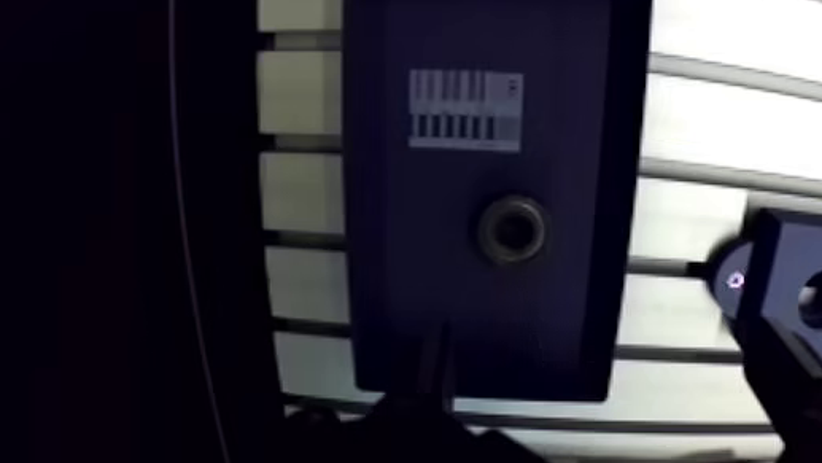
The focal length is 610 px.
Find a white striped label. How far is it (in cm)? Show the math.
Position in the image: (465, 101)
Edges: (409, 111), (522, 111)
Size in pixels = 522 − 409 = 113 px
True size ≈ 5.0 cm
Depth = focal length × true size ÷ size in pixels = 610 × 5.0 ÷ 113 = 27.0 cm
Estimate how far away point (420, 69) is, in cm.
25.8
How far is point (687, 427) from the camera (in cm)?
34.3
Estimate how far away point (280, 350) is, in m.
0.32
